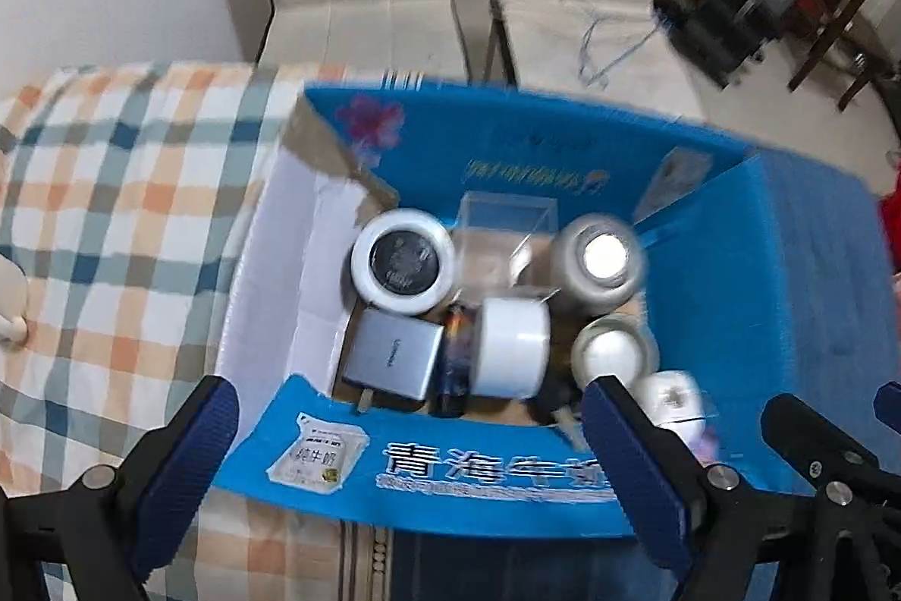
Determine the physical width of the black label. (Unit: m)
about 0.05 m

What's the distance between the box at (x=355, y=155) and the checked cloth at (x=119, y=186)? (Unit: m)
about 0.24 m

